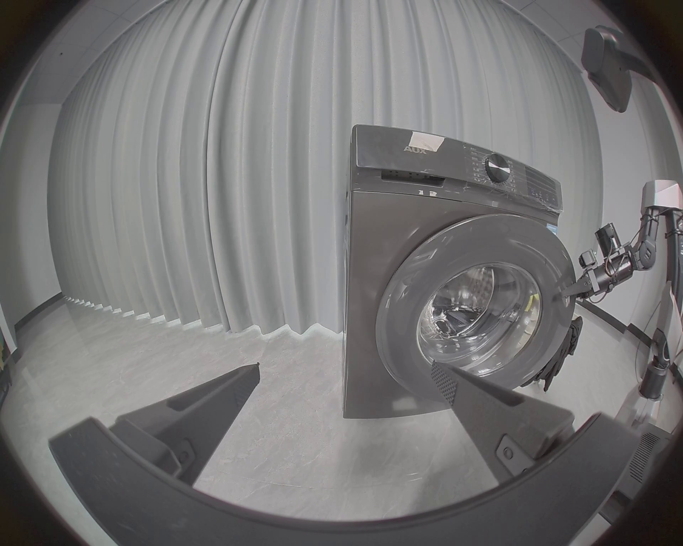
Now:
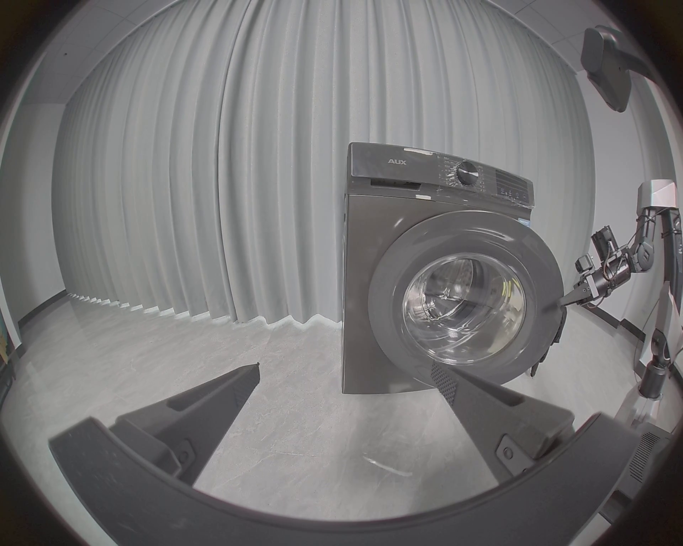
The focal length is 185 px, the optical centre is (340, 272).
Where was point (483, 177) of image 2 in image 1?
[514, 175]
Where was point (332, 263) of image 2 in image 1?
[332, 270]
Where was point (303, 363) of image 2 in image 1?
[301, 380]
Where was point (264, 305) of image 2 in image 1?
[259, 314]
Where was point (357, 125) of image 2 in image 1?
[360, 116]
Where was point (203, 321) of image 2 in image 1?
[194, 330]
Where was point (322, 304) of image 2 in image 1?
[322, 313]
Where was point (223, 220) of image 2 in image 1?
[212, 222]
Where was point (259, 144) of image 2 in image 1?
[252, 138]
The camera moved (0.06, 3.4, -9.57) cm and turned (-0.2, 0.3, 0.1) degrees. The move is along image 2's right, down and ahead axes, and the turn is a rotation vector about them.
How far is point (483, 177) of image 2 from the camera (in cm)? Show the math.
Match in image 1: (514, 175)
Lens distortion: too large to triangulate
Estimated depth: about 37.5 cm
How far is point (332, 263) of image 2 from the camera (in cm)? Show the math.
Match in image 1: (332, 270)
Lens distortion: small
With the camera's turn undone = (332, 270) rotated by (0.2, -0.3, -0.1) degrees = (331, 269)
Shift in y = 269 - 263 = 6 px, too small to triangulate
Estimated depth: about 98.8 cm
